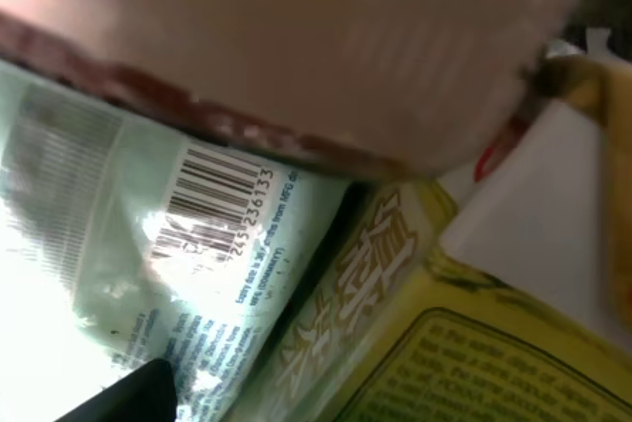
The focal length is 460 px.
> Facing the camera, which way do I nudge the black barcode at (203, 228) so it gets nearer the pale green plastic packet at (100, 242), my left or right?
Right.
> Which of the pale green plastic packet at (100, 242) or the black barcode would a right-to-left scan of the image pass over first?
The black barcode.
